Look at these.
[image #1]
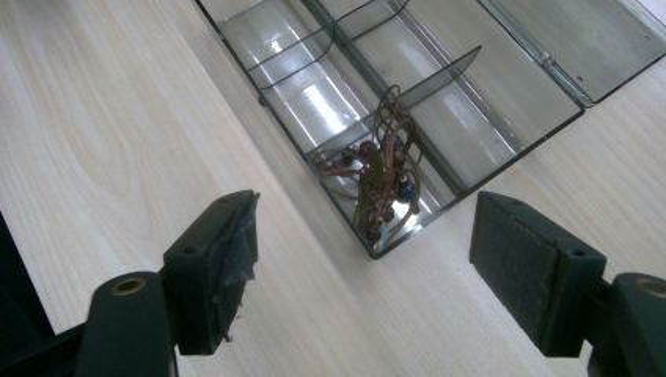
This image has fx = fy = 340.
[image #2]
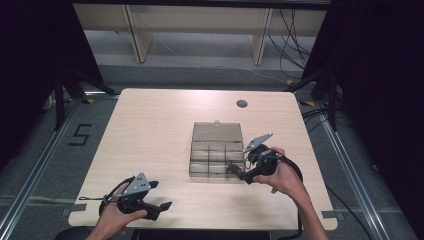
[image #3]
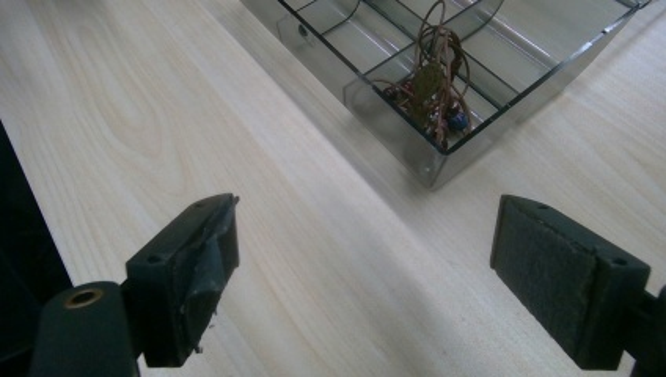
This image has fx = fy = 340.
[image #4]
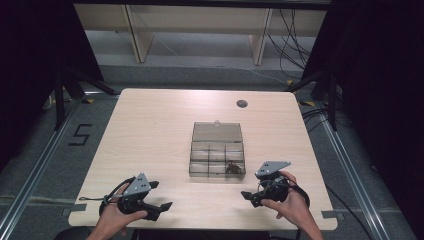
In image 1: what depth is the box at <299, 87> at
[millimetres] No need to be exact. about 211 mm
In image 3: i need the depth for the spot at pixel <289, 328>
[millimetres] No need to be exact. about 146 mm
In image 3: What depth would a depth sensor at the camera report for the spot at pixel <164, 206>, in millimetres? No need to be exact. about 172 mm
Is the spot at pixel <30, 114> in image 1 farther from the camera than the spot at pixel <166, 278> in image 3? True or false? true
